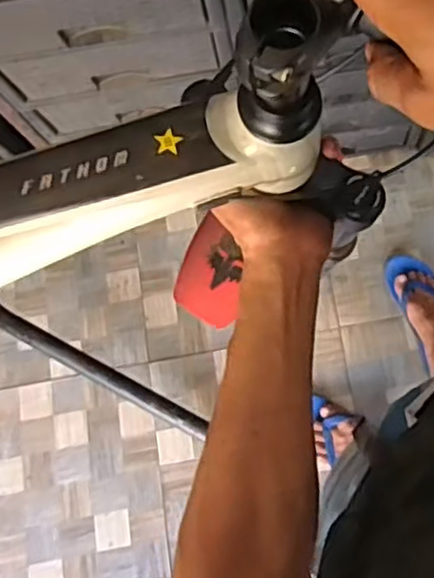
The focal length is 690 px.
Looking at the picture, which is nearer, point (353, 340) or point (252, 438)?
point (252, 438)

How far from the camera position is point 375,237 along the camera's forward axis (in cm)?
142.1

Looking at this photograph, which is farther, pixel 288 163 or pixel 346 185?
pixel 346 185

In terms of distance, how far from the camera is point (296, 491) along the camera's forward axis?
455 mm

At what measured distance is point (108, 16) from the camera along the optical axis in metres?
0.876

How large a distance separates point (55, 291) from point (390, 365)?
0.709 meters

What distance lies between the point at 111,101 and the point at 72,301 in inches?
20.04

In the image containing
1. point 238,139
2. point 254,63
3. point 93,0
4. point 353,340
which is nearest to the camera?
point 254,63

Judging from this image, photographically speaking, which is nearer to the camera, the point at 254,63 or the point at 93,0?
the point at 254,63

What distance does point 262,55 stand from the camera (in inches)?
11.14

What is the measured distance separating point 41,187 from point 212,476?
20.4 centimetres

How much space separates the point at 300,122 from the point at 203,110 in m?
0.060

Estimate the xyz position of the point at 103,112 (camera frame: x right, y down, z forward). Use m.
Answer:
(-0.190, -0.297, 1.146)

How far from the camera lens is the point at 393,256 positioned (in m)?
1.412

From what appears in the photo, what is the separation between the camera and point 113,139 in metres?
0.399

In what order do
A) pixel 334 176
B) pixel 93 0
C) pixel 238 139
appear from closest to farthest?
pixel 238 139 → pixel 334 176 → pixel 93 0

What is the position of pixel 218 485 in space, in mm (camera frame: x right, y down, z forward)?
(3, 117, 444)

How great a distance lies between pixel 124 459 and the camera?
4.755 feet

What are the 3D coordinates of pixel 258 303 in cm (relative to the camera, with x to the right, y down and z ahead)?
(2.9, 0.9, 47.5)

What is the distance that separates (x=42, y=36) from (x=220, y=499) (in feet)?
2.294

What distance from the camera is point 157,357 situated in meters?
1.468

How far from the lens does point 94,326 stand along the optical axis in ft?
4.833

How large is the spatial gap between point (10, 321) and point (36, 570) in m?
0.464
